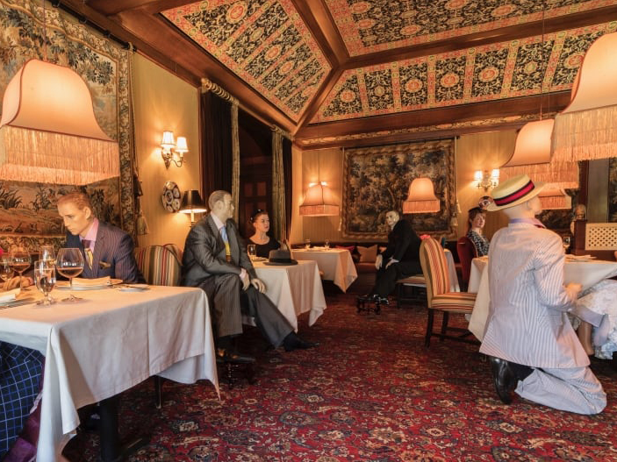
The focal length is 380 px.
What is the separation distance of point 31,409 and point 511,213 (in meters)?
2.95

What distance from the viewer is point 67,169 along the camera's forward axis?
6.10 feet

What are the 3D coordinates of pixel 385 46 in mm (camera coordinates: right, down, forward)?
(1230, -3164, 7277)

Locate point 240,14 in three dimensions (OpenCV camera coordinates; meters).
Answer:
(-0.93, -2.76, 5.10)

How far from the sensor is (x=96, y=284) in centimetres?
200

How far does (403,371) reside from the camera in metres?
3.32

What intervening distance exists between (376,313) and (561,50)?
5.70 metres

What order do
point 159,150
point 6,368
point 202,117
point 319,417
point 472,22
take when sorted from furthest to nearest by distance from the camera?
point 472,22 > point 202,117 > point 159,150 > point 319,417 > point 6,368

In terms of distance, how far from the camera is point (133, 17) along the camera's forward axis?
4.11m

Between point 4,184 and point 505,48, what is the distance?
812 cm

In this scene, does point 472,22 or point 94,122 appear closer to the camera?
point 94,122

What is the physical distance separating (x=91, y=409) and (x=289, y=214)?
7.09 meters

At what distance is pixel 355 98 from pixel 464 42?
243 centimetres

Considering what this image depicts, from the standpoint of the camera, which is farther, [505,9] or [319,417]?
[505,9]

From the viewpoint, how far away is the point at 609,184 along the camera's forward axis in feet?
28.3

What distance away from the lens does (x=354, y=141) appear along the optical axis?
32.3 ft

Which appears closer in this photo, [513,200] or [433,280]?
[513,200]

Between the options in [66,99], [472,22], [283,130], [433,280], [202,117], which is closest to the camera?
[66,99]

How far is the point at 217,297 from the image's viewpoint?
3103mm

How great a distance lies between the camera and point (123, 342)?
5.10 feet

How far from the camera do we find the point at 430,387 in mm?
2990

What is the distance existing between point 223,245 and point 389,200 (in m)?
6.92

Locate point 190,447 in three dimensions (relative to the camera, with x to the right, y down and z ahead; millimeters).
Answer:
(-651, 1185, 1930)
